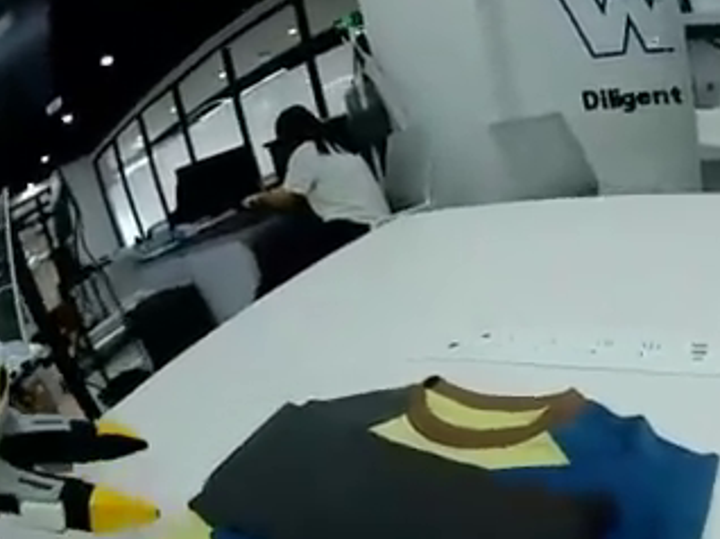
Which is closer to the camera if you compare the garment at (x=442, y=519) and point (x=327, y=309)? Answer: the garment at (x=442, y=519)
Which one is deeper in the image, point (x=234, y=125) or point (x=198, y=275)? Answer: point (x=234, y=125)
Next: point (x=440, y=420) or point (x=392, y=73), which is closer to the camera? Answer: point (x=440, y=420)
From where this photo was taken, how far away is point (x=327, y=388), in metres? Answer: 0.46 metres
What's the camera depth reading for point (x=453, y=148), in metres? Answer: 1.95 metres
